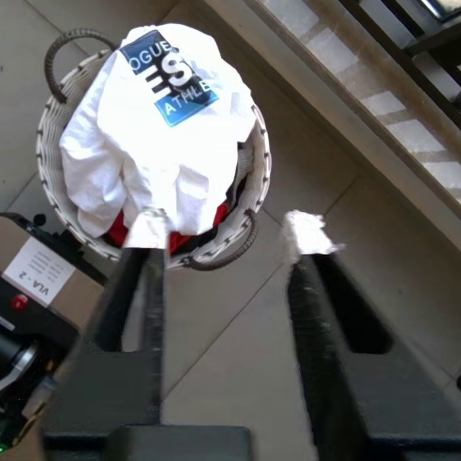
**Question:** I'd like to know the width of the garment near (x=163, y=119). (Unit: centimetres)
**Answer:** 24.3 centimeters

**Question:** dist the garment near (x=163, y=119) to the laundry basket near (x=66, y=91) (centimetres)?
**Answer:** 17.2 centimeters

